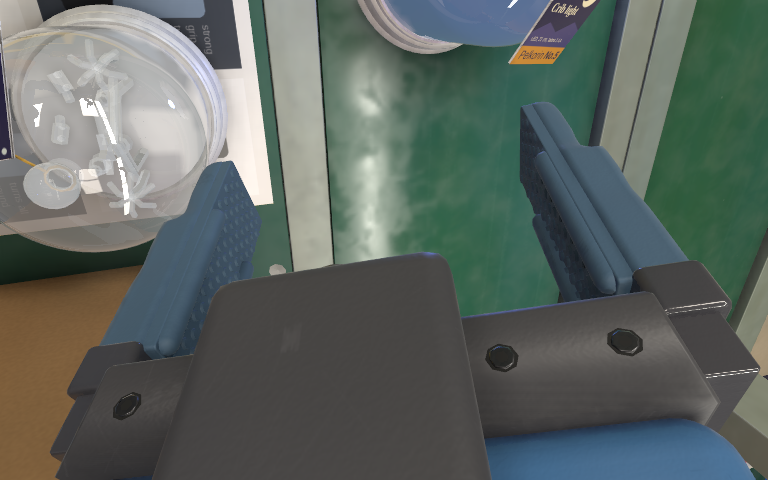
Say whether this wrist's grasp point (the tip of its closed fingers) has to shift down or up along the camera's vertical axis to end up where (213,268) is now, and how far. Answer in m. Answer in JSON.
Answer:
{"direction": "down", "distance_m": 0.033}

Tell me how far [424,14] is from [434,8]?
0.026 metres

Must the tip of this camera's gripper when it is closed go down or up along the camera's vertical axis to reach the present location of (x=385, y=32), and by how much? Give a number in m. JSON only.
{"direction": "up", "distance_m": 0.176}

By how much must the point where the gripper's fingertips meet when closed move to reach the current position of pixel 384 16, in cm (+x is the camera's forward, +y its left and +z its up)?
(25.6, -0.2, 17.9)

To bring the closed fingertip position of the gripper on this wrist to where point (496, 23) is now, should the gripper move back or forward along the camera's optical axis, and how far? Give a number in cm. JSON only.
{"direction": "forward", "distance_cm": 15.0}

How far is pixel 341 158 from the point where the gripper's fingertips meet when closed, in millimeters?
339

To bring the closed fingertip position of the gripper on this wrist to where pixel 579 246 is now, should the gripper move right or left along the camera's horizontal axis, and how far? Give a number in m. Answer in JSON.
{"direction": "right", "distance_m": 0.044}

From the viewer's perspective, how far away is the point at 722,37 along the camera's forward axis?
0.571 meters

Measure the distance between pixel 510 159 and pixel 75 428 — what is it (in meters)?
0.530

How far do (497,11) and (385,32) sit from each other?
0.165m

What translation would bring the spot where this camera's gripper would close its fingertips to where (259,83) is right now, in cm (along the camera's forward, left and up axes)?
(26.9, 11.5, 12.2)

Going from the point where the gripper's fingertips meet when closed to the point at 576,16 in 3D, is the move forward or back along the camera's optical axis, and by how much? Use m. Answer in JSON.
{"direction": "forward", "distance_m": 0.165}

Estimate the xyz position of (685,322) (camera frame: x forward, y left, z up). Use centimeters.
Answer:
(7.8, -5.2, -1.4)

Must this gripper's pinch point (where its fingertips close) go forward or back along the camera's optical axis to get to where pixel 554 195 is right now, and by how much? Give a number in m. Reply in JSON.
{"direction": "back", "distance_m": 0.046}

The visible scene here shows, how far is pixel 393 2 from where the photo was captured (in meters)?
0.382

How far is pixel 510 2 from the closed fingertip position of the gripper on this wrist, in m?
0.204

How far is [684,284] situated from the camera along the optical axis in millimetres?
81

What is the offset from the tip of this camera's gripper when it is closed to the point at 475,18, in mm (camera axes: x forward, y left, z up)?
(150, -63, 125)

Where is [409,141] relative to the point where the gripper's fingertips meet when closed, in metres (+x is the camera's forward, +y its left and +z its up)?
(0.345, -0.030, 0.084)

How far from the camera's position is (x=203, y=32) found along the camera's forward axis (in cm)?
39.4
